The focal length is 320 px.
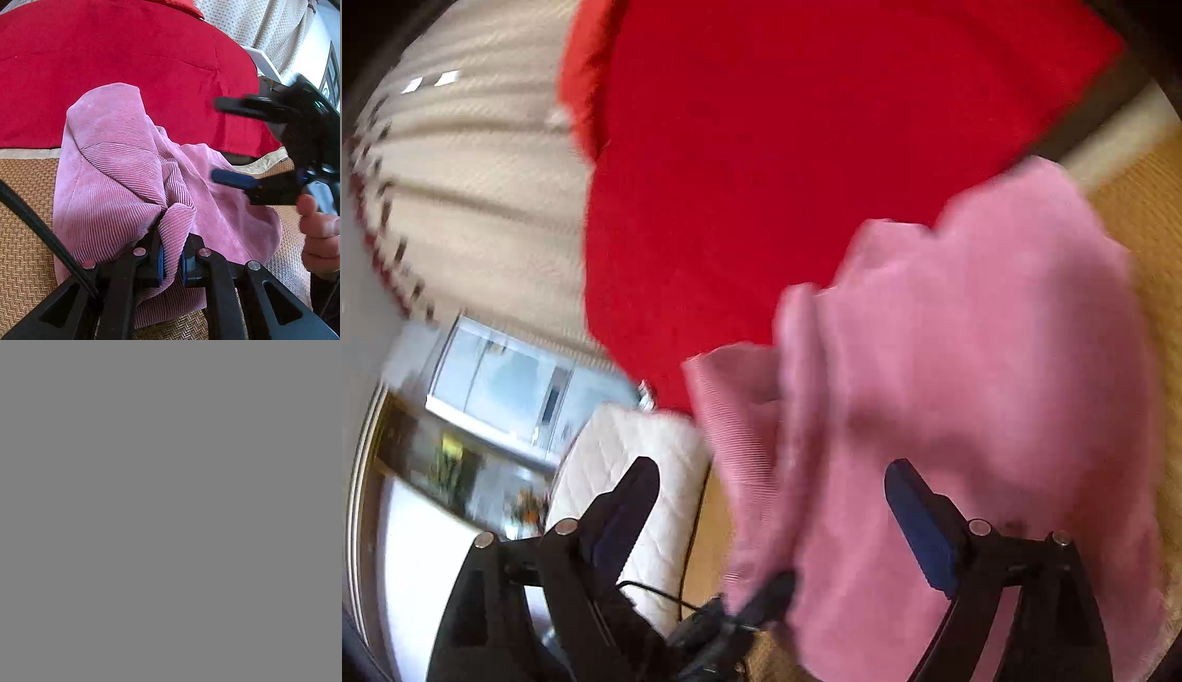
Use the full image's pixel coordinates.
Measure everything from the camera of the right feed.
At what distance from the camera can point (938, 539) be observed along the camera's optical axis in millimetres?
73

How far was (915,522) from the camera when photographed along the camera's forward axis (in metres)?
0.087

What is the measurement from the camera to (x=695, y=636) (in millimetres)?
114

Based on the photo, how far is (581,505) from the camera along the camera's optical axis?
74.6cm

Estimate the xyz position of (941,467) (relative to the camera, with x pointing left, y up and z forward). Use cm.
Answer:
(-9.1, -5.2, 14.4)

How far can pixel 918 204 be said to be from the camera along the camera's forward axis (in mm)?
254

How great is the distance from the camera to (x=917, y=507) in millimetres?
87

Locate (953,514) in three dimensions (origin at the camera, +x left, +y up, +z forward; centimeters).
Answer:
(-5.7, -4.4, 7.8)

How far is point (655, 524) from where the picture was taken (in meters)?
0.604

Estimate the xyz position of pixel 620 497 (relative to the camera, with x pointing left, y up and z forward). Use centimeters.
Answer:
(4.4, -3.9, 8.6)

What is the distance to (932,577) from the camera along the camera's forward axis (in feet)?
0.233

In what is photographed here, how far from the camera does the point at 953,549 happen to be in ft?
0.216

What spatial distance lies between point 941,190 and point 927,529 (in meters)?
0.287
